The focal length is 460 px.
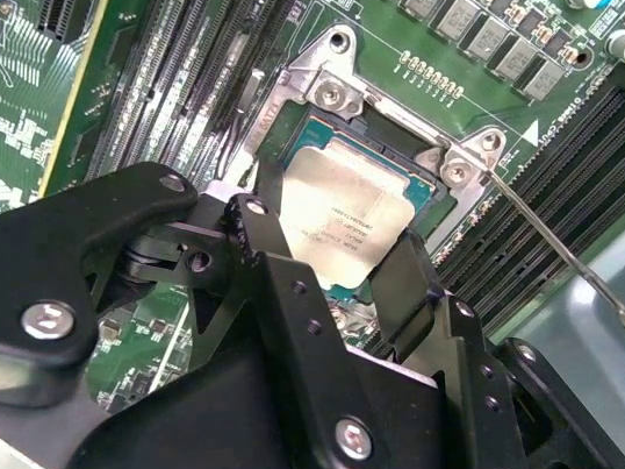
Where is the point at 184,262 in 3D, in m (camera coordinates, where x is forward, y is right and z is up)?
(0.103, -0.029, -0.006)

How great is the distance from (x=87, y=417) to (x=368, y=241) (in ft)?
0.341

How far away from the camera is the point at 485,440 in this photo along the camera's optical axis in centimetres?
7.5

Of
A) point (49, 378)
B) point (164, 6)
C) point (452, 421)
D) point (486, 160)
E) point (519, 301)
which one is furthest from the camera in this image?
point (519, 301)

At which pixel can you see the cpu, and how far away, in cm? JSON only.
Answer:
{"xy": [345, 214], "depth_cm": 14.4}

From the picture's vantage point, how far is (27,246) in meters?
0.068

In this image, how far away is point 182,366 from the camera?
197mm

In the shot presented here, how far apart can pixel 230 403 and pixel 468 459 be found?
0.038 metres

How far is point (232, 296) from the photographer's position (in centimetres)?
9.7

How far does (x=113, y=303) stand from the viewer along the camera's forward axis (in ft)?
0.306

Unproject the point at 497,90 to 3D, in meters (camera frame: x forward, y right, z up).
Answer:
(0.137, 0.055, 0.043)

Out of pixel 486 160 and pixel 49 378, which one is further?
pixel 486 160

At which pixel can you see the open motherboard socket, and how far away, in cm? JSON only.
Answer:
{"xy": [321, 105], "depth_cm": 13.2}

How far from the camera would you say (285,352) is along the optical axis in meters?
0.071

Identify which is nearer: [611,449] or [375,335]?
[611,449]

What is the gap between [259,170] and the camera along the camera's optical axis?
14.0 cm

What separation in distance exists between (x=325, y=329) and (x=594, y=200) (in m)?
0.121

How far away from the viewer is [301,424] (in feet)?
0.201
